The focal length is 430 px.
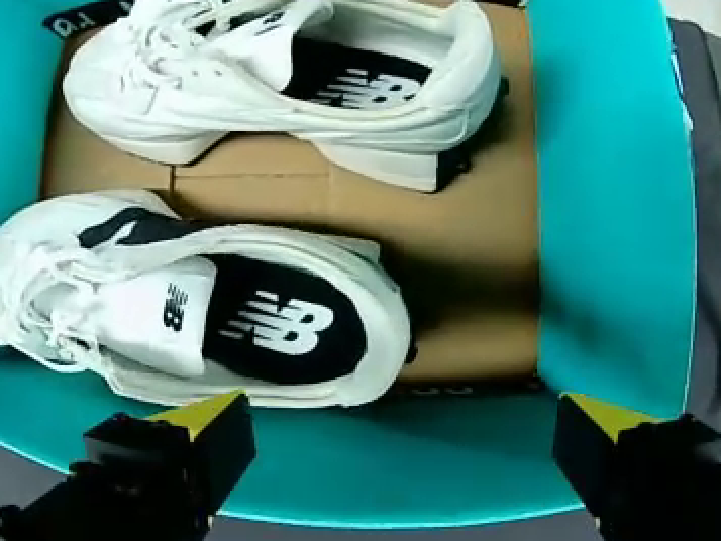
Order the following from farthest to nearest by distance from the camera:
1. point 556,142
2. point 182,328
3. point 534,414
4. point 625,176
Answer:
point 556,142
point 534,414
point 182,328
point 625,176

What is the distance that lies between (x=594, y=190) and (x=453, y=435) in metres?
0.138

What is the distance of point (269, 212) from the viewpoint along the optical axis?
0.273m

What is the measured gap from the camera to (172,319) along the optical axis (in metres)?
0.180

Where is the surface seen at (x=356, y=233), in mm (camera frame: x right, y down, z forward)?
(-3, -24, 269)

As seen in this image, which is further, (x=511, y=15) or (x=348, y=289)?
(x=511, y=15)

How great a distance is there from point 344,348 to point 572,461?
0.439ft

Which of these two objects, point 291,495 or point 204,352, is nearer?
point 291,495

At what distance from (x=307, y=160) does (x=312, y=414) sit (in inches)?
6.21

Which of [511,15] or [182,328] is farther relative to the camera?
[511,15]

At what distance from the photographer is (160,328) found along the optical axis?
180 millimetres

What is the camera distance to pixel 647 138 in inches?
5.36

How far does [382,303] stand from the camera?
16.5cm

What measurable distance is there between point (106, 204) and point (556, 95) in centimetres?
27.6

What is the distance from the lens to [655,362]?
0.444 feet

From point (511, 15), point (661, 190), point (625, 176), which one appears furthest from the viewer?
point (511, 15)

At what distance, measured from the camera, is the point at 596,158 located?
180 millimetres

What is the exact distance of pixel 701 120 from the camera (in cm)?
25.8

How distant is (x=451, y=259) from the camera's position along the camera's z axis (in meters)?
0.265

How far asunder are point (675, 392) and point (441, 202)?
18.2 centimetres

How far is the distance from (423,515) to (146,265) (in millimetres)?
146

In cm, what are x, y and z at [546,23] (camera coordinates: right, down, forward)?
(11.7, -16.0, 22.1)

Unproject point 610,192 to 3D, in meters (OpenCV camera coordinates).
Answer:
(0.115, -0.035, 0.169)
